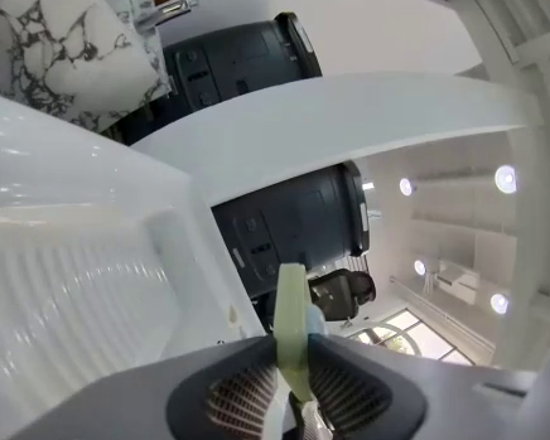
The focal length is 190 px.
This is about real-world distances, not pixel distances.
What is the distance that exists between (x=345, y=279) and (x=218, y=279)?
3.307ft

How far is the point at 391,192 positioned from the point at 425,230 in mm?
1817

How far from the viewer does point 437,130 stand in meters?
0.46

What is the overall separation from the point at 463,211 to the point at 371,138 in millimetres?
5911

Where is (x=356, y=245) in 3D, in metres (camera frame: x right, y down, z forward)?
(0.396, 0.117, 0.872)

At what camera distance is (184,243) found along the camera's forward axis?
1.054 ft

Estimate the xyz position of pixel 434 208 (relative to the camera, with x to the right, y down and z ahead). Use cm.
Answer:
(497.5, -50.3, 490.3)

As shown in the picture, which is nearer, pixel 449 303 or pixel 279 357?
pixel 279 357

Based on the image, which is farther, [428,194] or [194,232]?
[428,194]

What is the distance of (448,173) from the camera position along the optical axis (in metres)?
4.09

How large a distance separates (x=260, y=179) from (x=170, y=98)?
24.95 inches

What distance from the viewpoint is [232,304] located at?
0.39 meters

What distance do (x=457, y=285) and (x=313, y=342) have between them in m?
6.44

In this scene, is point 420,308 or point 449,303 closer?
point 449,303

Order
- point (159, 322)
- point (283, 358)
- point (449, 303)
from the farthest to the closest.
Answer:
point (449, 303), point (159, 322), point (283, 358)

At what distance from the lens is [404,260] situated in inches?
228.39

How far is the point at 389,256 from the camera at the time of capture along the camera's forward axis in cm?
572.0

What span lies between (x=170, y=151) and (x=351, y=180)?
62.3 cm

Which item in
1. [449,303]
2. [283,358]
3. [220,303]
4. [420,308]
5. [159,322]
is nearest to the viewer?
[283,358]

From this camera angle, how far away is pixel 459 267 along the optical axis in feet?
13.13

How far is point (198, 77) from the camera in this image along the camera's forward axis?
687 millimetres

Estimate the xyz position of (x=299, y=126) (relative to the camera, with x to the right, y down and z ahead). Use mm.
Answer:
(56, -223, 435)

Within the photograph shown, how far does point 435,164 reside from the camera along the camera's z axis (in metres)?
4.43
